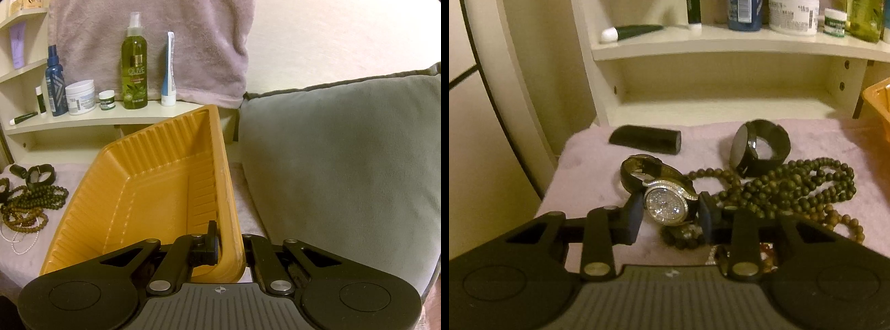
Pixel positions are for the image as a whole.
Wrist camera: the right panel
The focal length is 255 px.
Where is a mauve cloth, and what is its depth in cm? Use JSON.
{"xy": [590, 178], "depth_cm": 21.9}
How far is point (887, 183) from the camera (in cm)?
17.7
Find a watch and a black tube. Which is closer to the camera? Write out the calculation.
Watch: pixel (666, 204), depth ≈ 13.8 cm
Black tube: pixel (645, 139), depth ≈ 24.4 cm
Comparison: 13.8 < 24.4
Answer: watch
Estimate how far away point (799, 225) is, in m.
0.08
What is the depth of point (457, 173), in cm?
26.0
